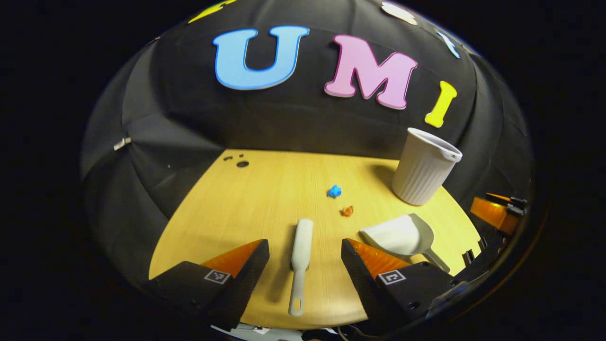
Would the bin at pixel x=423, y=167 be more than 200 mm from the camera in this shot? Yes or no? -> Yes.
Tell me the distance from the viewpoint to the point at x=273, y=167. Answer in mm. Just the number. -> 612
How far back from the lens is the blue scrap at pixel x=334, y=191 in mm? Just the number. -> 465
